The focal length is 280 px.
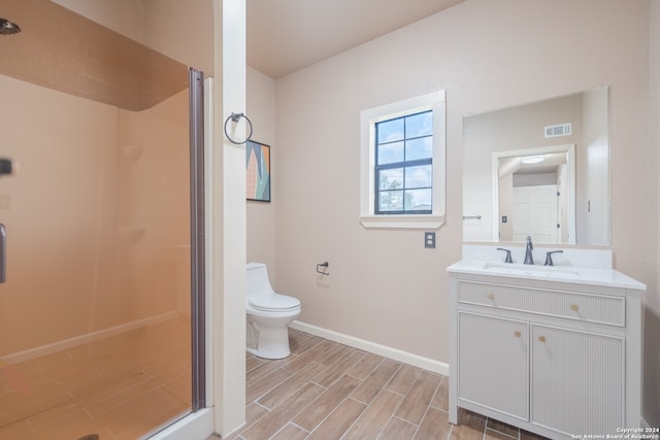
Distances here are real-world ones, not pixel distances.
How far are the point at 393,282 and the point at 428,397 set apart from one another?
0.82 metres

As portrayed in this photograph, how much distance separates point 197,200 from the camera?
4.94ft

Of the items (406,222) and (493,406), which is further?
(406,222)

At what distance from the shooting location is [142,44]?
2.13 m

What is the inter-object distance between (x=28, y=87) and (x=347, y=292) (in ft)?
8.29

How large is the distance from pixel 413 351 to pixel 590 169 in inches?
67.3

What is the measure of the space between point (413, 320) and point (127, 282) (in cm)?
212

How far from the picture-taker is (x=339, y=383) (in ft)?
6.42

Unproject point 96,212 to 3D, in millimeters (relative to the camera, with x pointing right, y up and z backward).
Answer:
(-1526, 47, -1827)

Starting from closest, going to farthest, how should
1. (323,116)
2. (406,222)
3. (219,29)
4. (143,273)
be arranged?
(219,29) < (143,273) < (406,222) < (323,116)

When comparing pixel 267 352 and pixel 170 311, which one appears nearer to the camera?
pixel 170 311

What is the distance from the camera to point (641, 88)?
1506 mm

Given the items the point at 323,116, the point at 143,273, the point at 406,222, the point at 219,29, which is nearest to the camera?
the point at 219,29

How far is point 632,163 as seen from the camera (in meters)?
1.53

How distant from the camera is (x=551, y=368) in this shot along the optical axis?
1345mm

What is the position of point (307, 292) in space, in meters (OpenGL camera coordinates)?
(-0.23, -0.74, -2.86)

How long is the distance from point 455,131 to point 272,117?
1.94 metres

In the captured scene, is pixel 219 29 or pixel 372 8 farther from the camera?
pixel 372 8

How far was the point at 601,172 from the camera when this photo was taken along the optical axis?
1624 millimetres

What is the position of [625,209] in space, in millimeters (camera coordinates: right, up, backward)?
(1635, 57, -1548)

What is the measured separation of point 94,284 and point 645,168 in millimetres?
3370

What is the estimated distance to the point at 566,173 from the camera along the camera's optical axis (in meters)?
1.74

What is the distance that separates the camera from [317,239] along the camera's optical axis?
2793 millimetres
